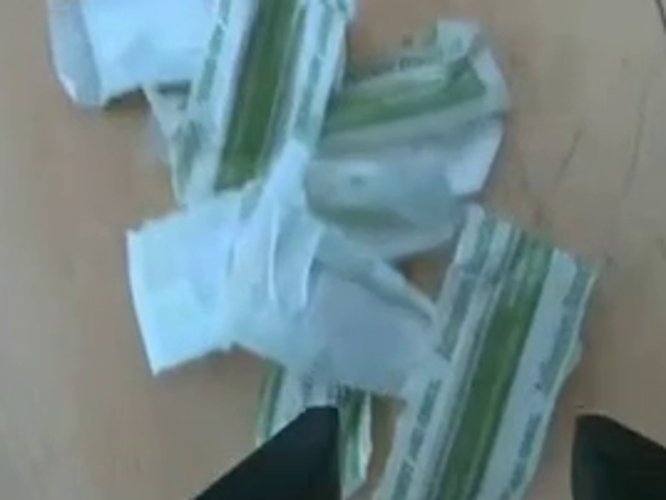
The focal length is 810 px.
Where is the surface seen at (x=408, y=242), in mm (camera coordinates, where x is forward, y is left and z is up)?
(129, -12, 1)

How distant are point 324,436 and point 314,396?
0.109 ft

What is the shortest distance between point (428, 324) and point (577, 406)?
0.027m

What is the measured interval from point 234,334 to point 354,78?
4.7 cm

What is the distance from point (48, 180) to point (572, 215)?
3.63 inches

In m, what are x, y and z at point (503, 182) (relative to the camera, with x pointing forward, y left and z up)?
(0.133, -0.028, 0.011)

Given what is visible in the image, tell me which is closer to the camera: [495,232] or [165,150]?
[495,232]

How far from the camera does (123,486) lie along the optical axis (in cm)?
13.8

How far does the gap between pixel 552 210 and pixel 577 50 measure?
0.027m

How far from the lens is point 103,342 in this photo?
5.62 inches

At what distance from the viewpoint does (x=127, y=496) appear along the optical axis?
0.138 m

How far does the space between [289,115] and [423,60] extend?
0.024m

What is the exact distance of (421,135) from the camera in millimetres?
132

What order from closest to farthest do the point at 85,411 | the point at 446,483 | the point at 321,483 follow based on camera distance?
the point at 321,483 → the point at 446,483 → the point at 85,411

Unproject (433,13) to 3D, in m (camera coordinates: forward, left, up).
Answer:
(0.139, -0.017, 0.040)

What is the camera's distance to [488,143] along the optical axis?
0.131 metres

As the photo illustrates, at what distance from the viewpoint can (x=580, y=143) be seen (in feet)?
0.430

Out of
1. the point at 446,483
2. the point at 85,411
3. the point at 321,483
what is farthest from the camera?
the point at 85,411

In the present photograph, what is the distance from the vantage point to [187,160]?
0.450 feet

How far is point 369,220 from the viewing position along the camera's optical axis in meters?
0.130

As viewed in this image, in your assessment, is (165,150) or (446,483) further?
(165,150)

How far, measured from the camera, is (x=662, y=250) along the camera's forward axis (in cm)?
12.6
